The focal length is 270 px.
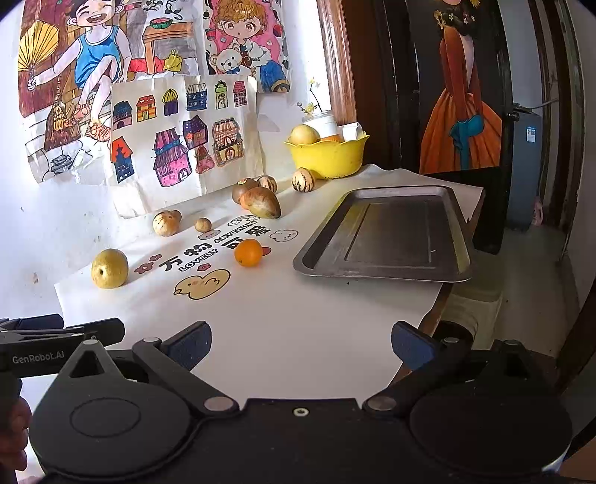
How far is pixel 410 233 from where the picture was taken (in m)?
0.354

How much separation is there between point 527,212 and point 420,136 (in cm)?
130.5

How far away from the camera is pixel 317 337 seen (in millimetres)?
226

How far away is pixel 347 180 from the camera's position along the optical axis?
63.7 centimetres

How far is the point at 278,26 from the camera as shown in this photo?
559 mm

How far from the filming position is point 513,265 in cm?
126.0

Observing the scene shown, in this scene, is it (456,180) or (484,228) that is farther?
(484,228)

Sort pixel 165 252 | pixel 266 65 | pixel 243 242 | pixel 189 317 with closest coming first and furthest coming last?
pixel 189 317, pixel 243 242, pixel 165 252, pixel 266 65

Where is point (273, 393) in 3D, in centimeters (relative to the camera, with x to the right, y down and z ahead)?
(-1.9, 9.7, 18.0)

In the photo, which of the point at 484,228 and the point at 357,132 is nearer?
the point at 357,132

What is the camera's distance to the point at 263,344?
0.225 m

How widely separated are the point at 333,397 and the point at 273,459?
0.147 meters

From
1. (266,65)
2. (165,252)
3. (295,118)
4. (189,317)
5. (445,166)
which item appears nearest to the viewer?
(189,317)

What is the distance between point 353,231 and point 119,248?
419 millimetres

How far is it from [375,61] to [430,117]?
1.023ft

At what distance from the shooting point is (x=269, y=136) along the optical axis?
0.659 m

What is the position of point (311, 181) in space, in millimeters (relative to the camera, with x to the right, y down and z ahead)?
(23, -159, 577)

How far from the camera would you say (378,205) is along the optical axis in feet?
1.530

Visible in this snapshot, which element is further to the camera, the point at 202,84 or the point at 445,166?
the point at 445,166

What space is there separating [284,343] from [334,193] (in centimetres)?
39.6

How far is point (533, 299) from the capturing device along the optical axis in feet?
3.293

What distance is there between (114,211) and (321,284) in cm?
40.0

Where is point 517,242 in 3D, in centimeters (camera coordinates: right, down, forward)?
(145.2, -9.4, 144.8)
